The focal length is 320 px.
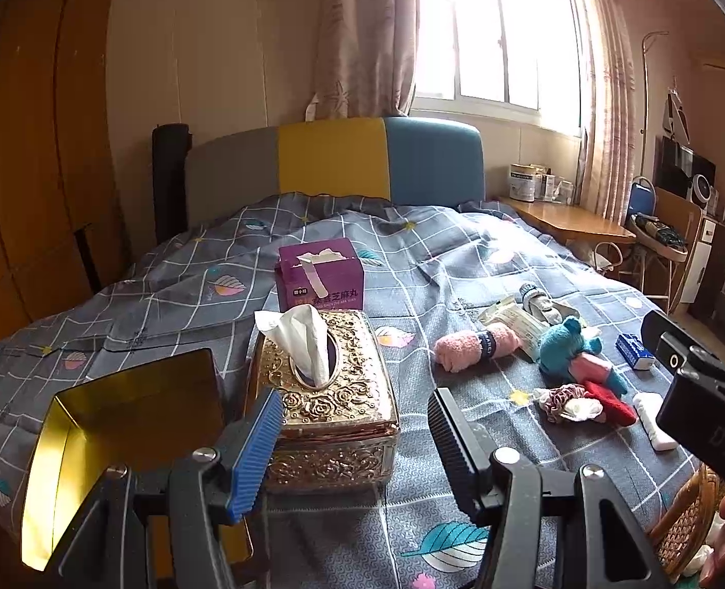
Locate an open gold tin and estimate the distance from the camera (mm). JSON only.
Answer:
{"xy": [121, 437], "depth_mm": 280}

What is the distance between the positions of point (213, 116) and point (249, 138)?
31.5cm

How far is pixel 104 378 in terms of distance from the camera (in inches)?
12.07

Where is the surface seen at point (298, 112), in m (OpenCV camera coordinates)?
(-0.264, -0.769, 1.144)

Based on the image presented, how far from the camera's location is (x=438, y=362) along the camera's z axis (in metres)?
0.418

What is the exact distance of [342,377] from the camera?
24.7 centimetres

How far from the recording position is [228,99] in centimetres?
106.5

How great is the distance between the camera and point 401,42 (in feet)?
2.976

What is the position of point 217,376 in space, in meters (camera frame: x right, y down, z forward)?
(-0.168, 0.094, 0.327)

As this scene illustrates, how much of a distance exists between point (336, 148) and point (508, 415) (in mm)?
986

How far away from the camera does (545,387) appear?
365 mm

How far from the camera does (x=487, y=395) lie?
357 mm

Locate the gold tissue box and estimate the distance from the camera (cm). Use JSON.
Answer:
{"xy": [328, 402], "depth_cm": 22.2}

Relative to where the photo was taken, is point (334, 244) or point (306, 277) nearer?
point (306, 277)

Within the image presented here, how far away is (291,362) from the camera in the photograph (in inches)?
10.20

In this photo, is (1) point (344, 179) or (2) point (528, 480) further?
(1) point (344, 179)

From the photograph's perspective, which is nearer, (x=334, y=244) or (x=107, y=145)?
(x=334, y=244)

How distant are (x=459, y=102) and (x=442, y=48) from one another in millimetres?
291

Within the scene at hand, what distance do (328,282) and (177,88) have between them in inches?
52.63
